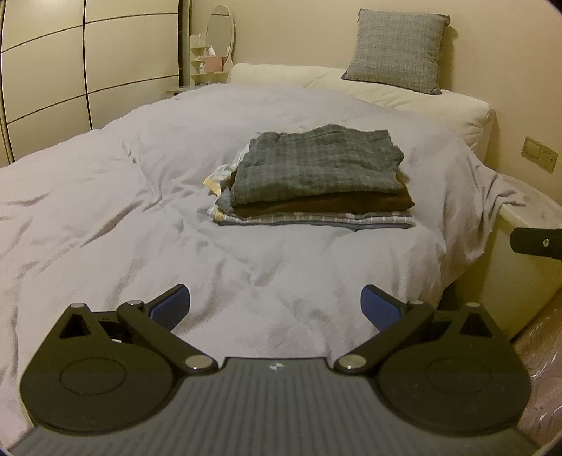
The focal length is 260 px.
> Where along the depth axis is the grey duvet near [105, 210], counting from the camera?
I'd estimate 44.6 cm.
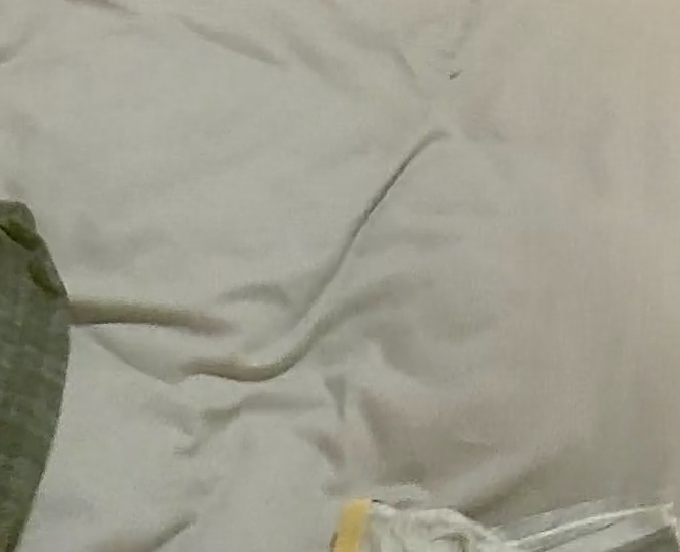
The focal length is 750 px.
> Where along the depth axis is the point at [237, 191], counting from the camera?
I'd estimate 47.7 cm.
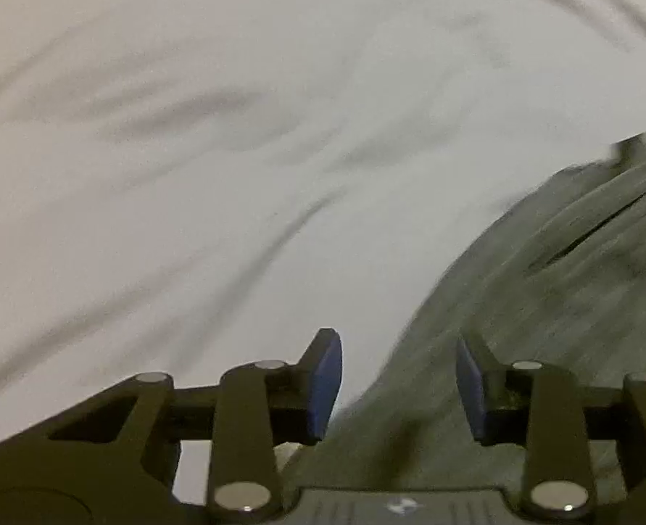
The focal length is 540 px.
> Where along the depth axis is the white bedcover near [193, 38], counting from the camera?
I'd estimate 32.9 cm.
